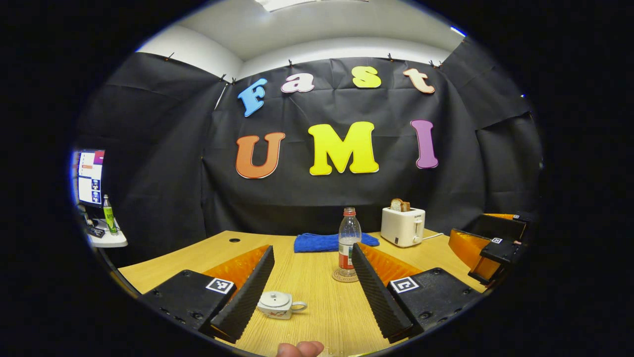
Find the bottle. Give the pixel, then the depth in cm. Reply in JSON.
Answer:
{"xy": [348, 244], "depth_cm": 34.1}

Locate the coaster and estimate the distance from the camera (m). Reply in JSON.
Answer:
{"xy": [343, 278], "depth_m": 0.330}

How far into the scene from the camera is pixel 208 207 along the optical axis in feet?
2.650

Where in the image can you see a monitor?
(90, 177)

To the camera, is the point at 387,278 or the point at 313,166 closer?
the point at 387,278

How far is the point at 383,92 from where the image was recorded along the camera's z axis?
29.29 inches

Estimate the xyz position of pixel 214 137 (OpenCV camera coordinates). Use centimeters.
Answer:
(-66.6, -33.8, 85.5)

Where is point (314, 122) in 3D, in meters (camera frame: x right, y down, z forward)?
(-0.004, -0.366, 0.796)

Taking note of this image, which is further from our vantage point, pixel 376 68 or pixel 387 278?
pixel 376 68

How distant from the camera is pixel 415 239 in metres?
0.455

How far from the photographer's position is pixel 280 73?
896 mm

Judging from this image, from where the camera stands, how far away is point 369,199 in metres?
0.715

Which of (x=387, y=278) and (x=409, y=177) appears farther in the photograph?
(x=409, y=177)

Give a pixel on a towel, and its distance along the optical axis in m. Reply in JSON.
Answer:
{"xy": [327, 242], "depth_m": 0.589}

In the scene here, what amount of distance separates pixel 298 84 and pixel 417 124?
0.793 m

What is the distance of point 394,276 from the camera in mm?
79

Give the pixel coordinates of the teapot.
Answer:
[278, 304]

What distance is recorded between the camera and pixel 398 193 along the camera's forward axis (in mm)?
701

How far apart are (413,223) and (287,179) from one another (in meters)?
0.610

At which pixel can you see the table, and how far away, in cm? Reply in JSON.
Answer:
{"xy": [317, 287], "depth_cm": 29.8}

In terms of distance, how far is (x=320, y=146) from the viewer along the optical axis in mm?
776

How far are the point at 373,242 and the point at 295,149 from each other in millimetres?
620

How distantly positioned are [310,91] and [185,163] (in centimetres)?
89.5
